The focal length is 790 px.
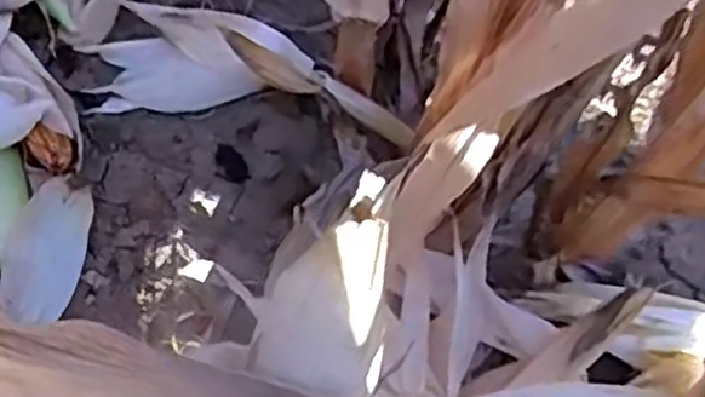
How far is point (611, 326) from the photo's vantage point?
0.70 m

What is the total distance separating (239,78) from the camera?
3.120 feet

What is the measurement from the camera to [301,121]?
949 millimetres

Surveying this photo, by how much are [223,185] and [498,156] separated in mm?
363

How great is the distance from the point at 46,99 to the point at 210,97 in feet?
0.63

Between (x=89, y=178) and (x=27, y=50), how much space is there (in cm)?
20.1

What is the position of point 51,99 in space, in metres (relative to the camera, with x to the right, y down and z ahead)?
(-0.348, -0.117, 0.874)

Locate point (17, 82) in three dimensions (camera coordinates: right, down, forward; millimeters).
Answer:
(-383, -135, 860)

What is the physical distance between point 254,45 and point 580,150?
1.331 feet

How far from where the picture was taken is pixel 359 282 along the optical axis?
0.33m

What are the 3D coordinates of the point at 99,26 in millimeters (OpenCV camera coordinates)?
(-322, -222, 980)

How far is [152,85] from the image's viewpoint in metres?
0.94

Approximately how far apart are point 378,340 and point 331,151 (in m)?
0.32

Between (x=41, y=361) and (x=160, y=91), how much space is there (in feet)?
2.16

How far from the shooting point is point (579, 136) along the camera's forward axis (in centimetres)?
75.2

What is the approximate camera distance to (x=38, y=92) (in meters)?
0.87

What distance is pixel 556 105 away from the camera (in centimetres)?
66.8

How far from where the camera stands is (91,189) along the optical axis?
0.86 m
